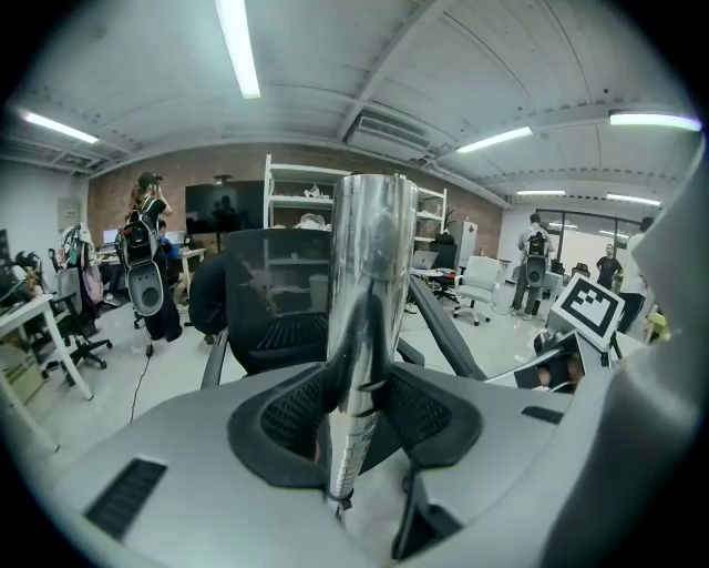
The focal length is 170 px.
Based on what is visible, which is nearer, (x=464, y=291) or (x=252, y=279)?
(x=252, y=279)

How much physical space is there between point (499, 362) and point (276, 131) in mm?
4639

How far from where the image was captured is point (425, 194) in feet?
9.92

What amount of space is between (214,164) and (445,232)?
4.70 meters

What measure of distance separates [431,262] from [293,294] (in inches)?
66.84

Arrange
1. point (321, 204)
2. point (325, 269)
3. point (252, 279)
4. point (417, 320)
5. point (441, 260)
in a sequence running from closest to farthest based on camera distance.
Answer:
1. point (252, 279)
2. point (325, 269)
3. point (417, 320)
4. point (321, 204)
5. point (441, 260)

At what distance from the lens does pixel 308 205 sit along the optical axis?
2.64 meters

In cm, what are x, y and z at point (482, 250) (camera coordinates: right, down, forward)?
(442.0, -108.2, 489.7)

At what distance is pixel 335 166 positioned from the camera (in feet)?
9.34

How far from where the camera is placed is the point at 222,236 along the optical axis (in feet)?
7.70

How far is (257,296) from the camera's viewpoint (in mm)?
562

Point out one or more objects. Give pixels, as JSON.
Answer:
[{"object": "vacuum wand", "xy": [376, 267]}]

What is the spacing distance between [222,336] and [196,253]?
268.9 centimetres

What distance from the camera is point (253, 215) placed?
7.330ft

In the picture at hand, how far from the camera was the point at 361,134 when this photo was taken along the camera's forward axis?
231.7cm

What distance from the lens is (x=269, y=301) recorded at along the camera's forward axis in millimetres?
583

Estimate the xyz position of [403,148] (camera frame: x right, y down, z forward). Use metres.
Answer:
(0.948, -2.509, 2.606)

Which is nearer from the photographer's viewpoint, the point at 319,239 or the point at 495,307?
the point at 319,239
